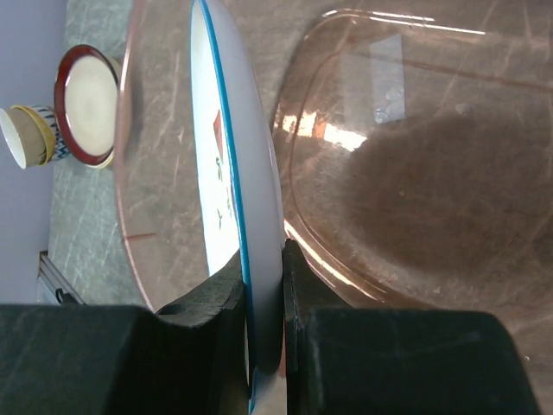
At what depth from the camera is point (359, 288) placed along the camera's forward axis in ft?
1.071

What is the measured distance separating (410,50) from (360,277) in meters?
0.208

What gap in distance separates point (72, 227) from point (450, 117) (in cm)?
80.2

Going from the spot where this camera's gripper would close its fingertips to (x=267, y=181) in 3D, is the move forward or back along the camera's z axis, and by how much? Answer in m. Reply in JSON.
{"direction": "back", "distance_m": 0.049}

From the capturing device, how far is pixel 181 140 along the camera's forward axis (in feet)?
1.626

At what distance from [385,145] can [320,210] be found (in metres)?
0.091

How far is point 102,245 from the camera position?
26.52 inches

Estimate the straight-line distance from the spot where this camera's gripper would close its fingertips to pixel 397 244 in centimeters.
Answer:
18.8

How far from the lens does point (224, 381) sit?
0.068 m

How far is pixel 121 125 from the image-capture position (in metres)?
0.289

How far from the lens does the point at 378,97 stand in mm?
308

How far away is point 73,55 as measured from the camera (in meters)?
0.594

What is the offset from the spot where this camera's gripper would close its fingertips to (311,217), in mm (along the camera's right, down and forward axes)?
(35, -6, 210)

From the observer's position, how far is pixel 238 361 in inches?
3.31

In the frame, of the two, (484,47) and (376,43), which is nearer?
(484,47)

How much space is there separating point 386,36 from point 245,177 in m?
0.270

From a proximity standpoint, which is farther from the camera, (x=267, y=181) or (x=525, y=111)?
(x=525, y=111)

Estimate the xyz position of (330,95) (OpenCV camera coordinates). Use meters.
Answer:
(0.048, -0.110, 0.339)

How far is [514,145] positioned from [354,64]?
0.510 ft

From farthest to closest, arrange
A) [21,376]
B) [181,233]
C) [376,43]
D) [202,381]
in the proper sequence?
[181,233]
[376,43]
[202,381]
[21,376]

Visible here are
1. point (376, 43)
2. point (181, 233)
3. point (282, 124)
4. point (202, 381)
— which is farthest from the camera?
point (181, 233)

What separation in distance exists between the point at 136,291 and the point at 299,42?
485 millimetres

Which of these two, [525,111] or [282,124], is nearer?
[525,111]

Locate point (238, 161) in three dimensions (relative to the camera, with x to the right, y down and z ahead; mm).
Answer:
(-13, -13, 97)

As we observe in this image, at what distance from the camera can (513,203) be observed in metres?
0.247

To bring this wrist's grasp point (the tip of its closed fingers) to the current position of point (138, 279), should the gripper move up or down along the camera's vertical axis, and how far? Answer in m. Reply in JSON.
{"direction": "down", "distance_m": 0.042}

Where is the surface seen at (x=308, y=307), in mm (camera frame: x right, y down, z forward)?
(6, 23, 77)
